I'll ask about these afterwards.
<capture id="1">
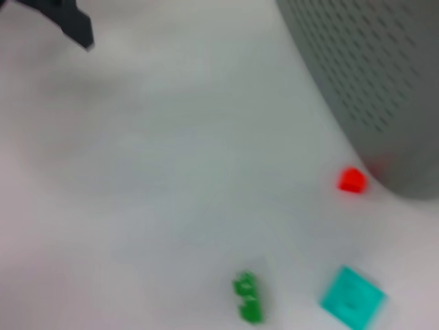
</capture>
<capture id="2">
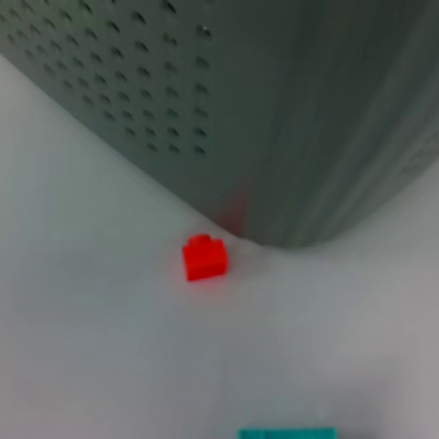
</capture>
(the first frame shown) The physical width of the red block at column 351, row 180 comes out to 0.8 inches.
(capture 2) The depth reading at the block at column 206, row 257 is 8.3 inches.
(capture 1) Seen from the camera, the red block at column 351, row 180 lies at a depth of 12.1 inches.
